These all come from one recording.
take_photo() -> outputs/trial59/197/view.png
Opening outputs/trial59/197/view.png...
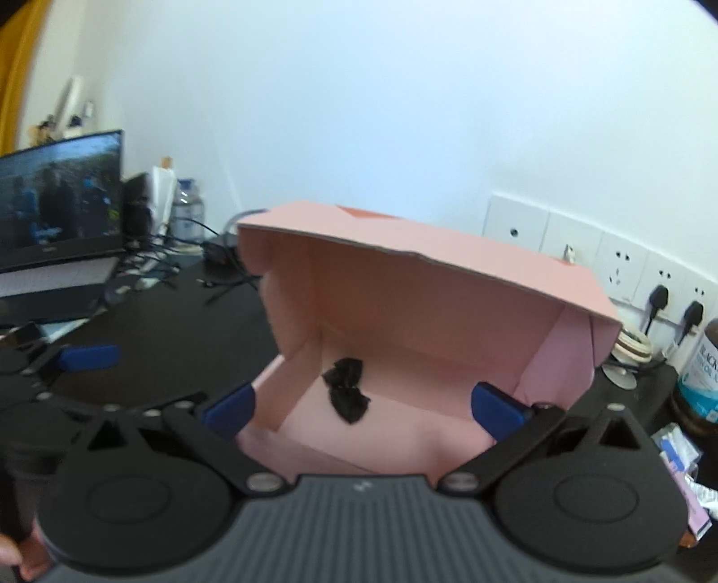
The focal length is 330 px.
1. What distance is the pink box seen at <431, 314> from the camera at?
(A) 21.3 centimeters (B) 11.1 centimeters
(A)
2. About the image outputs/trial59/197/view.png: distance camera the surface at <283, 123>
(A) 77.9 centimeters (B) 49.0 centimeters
(B)
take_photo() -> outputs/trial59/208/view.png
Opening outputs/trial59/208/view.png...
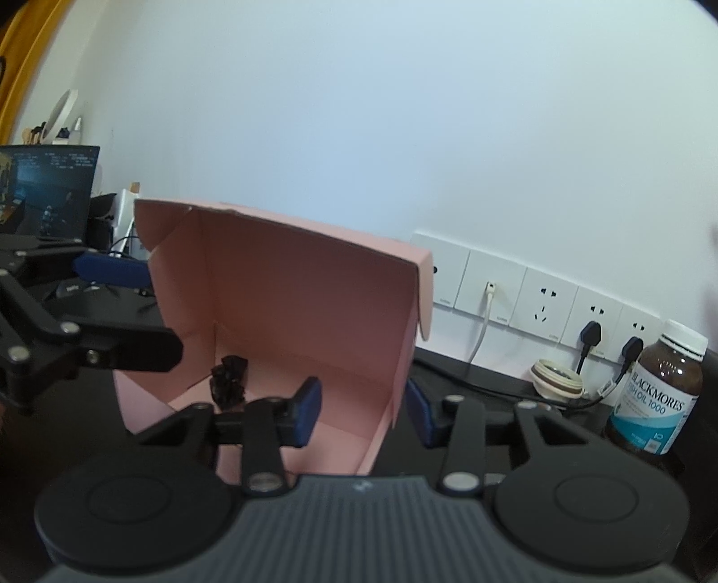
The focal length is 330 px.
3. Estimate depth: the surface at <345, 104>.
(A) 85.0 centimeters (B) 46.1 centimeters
(B)
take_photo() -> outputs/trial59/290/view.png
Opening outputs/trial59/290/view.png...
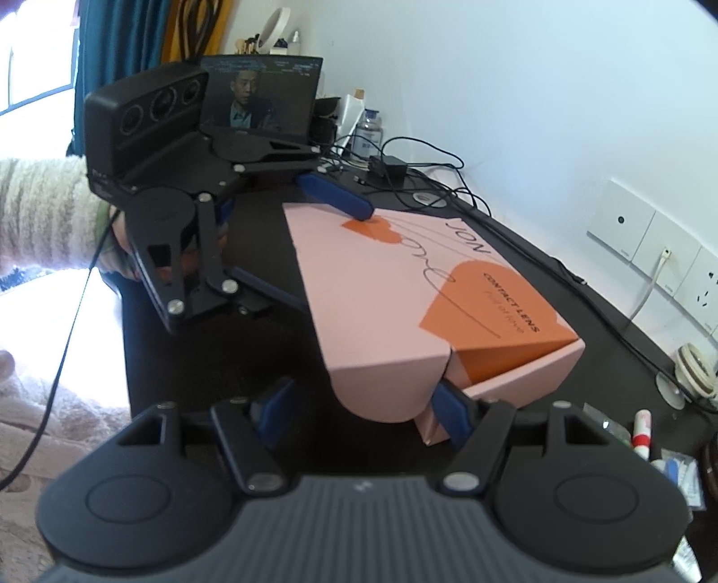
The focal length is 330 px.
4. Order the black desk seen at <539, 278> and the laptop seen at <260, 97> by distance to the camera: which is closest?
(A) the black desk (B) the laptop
(A)
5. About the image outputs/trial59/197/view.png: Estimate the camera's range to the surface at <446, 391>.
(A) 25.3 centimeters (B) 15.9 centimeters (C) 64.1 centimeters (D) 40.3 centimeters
(A)
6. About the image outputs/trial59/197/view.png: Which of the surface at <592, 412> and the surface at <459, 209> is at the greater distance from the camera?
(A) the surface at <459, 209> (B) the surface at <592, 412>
(A)
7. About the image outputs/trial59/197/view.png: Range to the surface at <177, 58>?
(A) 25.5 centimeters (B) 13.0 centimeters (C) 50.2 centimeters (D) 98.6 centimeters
(C)
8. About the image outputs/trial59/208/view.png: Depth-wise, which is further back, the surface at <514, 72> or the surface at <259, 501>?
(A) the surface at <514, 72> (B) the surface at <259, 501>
(A)
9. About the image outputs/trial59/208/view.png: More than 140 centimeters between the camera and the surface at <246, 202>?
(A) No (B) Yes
(A)
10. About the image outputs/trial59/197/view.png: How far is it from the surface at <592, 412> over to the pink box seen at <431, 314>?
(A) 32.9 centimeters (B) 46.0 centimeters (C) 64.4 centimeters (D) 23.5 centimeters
(D)
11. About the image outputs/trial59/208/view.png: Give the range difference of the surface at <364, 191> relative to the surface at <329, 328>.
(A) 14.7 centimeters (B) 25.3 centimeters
(B)
